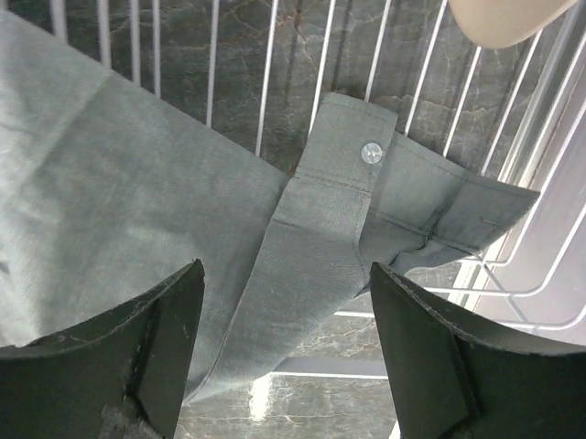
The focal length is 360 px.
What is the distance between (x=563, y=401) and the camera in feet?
0.16

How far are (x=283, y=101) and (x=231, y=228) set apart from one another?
8.8cm

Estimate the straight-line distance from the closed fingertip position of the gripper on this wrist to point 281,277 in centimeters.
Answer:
4.5

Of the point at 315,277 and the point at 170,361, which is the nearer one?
the point at 170,361

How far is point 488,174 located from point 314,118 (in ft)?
0.42

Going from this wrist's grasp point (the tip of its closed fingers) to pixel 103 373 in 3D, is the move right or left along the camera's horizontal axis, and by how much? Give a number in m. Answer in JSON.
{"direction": "left", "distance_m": 0.034}

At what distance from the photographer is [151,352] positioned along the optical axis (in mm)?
92

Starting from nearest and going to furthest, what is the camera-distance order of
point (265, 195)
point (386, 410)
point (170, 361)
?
point (170, 361) < point (265, 195) < point (386, 410)

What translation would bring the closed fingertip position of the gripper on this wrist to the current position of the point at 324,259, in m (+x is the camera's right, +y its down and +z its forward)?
(0.020, 0.001, 0.049)

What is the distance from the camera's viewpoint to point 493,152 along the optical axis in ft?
0.78

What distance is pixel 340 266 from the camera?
0.20m

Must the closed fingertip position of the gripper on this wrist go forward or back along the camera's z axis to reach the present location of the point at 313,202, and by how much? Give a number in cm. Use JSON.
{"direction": "forward", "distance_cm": 6.2}

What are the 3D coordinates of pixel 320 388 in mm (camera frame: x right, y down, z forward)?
(28, 160, 339)

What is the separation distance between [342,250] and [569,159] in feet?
0.54

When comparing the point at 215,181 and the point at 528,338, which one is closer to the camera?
the point at 528,338

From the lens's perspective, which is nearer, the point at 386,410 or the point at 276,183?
the point at 276,183

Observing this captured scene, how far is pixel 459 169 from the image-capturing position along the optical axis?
0.24 m

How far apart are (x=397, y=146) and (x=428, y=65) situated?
5.2 centimetres

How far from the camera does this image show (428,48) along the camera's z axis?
213 millimetres

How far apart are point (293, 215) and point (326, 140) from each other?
0.05 meters

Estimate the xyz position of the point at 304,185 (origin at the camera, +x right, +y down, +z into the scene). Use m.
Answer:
(0.008, -0.021, 0.213)

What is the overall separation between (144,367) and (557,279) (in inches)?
10.32

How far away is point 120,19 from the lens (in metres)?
0.21

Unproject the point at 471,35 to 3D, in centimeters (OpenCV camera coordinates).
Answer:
(6.5, -6.7, 12.9)

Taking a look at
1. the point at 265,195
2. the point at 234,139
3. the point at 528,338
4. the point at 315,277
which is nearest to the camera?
the point at 528,338

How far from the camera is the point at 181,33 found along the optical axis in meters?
0.21

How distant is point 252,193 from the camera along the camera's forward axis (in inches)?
8.33
